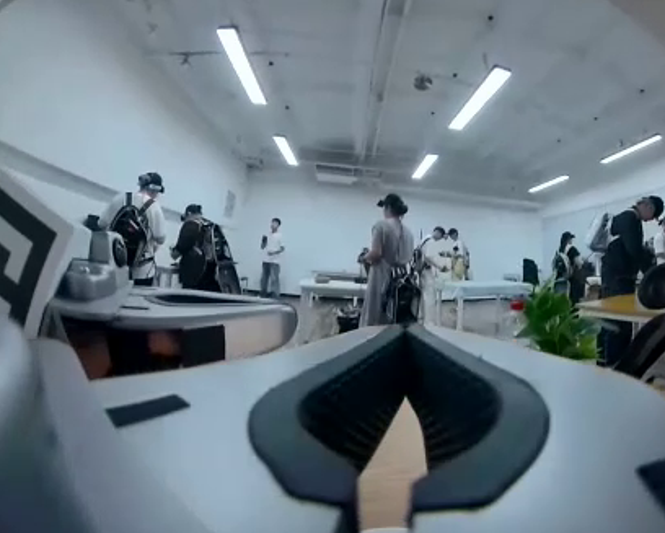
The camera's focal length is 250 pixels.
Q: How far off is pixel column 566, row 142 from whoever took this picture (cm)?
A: 314.6 cm
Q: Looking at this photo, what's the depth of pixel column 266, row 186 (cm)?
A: 580.6 cm
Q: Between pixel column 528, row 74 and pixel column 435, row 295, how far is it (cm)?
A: 365.0 cm
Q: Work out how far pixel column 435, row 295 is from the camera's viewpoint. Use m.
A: 3.701 m
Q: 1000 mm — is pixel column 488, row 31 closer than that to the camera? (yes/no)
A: no
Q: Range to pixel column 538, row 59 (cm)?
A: 162.0 cm
